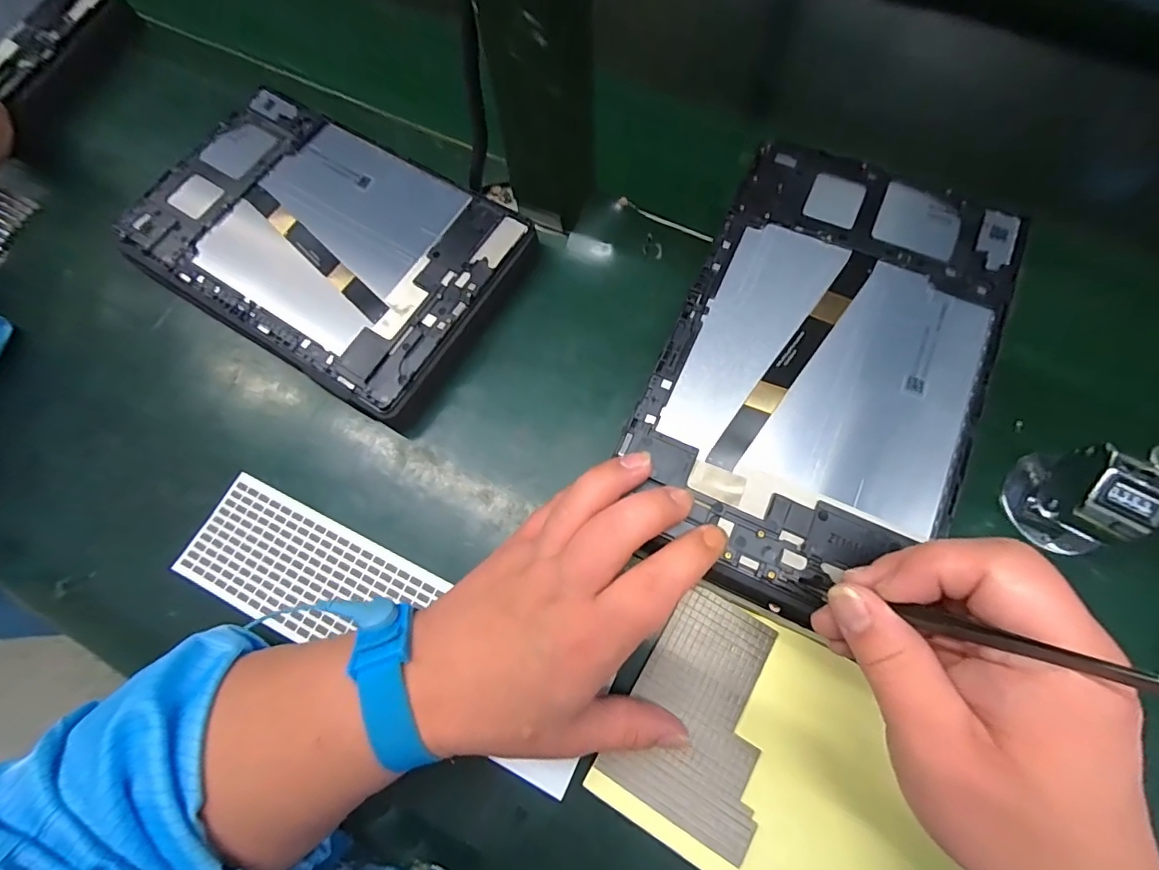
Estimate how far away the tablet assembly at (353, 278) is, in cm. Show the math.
Opposite edges: (173, 167), (464, 349)
Real span ≈ 22.6 cm
Apparent span = √((464 - 173)² + (349 - 167)²) = 343 px
Focal length ≈ 520 px
Distance from the camera = focal length × real span / apparent span = 520 × 22.6 / 343 = 34.3 cm
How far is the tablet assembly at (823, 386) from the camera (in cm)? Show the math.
Opposite edges: (949, 193), (755, 607)
Real span ≈ 23.1 cm
Apparent span = √((949 - 755)² + (607 - 193)²) = 457 px
Distance from the camera = focal length × real span / apparent span = 520 × 23.1 / 457 = 26.3 cm
